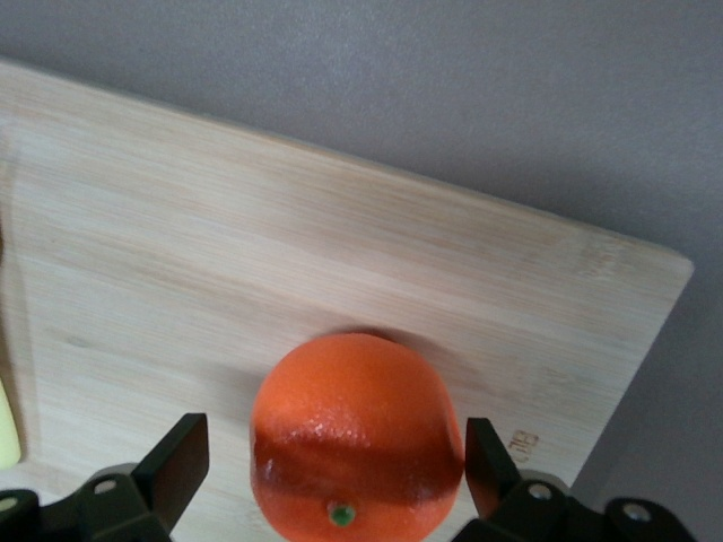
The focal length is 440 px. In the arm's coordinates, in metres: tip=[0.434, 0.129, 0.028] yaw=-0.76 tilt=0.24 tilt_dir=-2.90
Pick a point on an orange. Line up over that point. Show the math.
Orange: at (356, 434)
Going straight down, the gripper lands at: (337, 441)
Error right in the picture ≈ 0.011 m
Error up in the picture ≈ 0.024 m
Picture right, in the arm's axes = (cos(yaw), sin(yaw)) = (cos(-0.76), sin(-0.76)) = (0.725, -0.689)
Picture up, in the arm's axes = (-sin(yaw), cos(yaw)) = (0.689, 0.725)
Move = error right × picture right + error up × picture up = 0.011 × (0.725, -0.689) + 0.024 × (0.689, 0.725) = (0.025, 0.010) m
Target = tip + move = (0.434, 0.129) + (0.025, 0.010) = (0.459, 0.139) m
Distance to move = √(0.025² + 0.010²) = 0.027 m
Lined up before the move (within 0.02 m)? 0.027 ≥ 0.02, so no
